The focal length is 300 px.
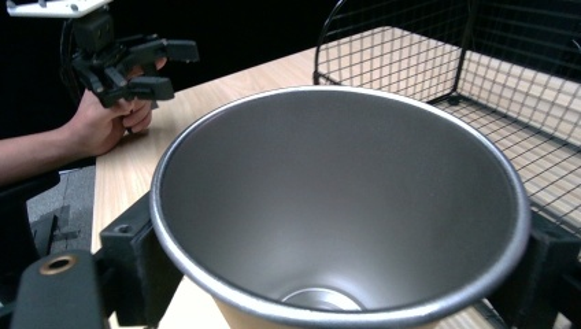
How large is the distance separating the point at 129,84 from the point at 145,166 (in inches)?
4.35

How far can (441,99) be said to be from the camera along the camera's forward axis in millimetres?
391

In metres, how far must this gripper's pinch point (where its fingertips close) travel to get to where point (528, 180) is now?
0.264

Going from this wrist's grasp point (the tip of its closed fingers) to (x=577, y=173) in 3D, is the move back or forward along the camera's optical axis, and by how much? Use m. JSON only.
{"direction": "forward", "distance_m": 0.160}

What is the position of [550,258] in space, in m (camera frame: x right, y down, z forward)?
(0.053, 0.019, 0.060)

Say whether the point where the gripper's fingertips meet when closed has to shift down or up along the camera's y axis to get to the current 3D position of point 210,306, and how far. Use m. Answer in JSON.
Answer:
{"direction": "down", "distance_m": 0.103}

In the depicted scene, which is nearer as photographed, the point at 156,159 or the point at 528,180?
the point at 528,180

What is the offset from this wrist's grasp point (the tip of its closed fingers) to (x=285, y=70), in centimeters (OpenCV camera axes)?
(-1.7, -17.7, 43.1)

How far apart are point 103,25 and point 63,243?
129.2 cm

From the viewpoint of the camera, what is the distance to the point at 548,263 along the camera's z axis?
2.40 inches

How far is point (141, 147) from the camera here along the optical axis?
41.5cm

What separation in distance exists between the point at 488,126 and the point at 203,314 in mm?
354

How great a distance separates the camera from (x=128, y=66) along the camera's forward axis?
36.3 cm

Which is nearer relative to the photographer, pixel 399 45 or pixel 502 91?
pixel 502 91

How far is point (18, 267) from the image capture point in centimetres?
44.4

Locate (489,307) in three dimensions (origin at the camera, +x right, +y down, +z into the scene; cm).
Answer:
(13.2, 9.5, 19.5)

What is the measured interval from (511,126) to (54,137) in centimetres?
55.1

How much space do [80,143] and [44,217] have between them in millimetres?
1339

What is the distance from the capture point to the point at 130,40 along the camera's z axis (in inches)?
14.84

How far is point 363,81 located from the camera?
1.551ft

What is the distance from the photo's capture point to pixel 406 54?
525 millimetres

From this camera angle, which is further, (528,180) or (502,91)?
(502,91)

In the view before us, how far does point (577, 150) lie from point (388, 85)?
9.19 inches

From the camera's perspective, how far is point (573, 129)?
0.312 metres

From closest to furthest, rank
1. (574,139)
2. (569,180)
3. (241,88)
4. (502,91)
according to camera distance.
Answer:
(569,180) < (574,139) < (502,91) < (241,88)

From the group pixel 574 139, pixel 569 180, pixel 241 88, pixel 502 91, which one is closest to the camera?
pixel 569 180

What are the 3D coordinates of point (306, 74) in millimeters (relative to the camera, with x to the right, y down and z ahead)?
(28, -156, 518)
